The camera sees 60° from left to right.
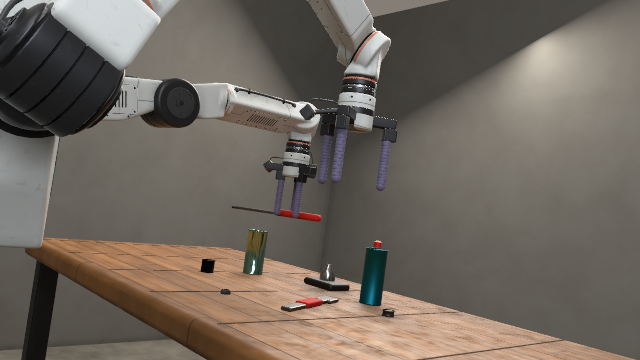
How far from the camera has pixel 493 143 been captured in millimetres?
3552

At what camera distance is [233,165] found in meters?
3.993

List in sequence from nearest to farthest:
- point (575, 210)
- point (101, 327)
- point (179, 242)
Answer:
point (575, 210) < point (101, 327) < point (179, 242)

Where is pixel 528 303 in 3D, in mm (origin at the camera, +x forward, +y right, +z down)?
(3245, 1217, 721)

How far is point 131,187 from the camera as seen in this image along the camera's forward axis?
3.504 m

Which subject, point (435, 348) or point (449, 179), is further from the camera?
point (449, 179)

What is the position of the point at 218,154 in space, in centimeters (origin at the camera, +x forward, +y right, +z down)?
(390.6, -71.3, -17.9)

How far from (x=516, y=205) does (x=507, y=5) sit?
1.307 meters

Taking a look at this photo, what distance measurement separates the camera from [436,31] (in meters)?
4.014

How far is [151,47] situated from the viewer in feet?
11.611

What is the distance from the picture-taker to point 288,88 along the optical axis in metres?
4.282

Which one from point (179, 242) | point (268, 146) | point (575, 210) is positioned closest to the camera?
point (575, 210)

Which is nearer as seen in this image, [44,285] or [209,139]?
[44,285]

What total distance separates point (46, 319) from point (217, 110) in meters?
1.042

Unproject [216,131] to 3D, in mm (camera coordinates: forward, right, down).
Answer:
(3885, -724, -339)

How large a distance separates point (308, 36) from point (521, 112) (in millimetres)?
1788

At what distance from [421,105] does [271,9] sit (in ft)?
4.334

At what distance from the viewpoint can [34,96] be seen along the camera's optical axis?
20.86 inches

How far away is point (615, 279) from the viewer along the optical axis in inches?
114.69

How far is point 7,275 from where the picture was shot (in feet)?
10.062

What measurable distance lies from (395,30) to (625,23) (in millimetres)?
1701

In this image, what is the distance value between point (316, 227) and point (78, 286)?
189.1 cm

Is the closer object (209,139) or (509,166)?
(509,166)
